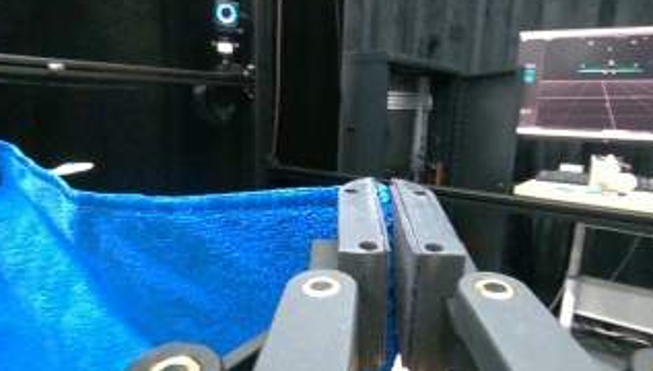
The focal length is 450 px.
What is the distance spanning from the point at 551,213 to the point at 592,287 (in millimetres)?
656

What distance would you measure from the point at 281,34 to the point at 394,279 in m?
1.650

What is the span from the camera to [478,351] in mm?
62

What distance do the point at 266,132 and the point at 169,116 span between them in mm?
347

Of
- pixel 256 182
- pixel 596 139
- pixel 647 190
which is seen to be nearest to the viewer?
pixel 647 190

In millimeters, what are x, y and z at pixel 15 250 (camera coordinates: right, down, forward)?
(-162, 34, 238)

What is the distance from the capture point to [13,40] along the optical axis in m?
1.148

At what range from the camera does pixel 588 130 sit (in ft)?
4.743

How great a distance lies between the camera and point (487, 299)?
6.7 cm

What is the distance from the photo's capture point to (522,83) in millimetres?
1482

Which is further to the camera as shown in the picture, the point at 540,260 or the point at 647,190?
the point at 540,260

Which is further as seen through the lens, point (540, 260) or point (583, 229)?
point (540, 260)

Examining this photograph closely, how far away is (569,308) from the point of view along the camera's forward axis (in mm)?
1525

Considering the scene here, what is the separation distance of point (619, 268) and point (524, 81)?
2.771 feet

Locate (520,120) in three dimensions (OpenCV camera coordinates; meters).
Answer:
(0.679, -0.227, 1.546)

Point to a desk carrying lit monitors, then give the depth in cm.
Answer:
(633, 79), 137.1 cm

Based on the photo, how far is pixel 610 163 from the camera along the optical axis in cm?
118.6

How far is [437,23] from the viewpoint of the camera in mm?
2201
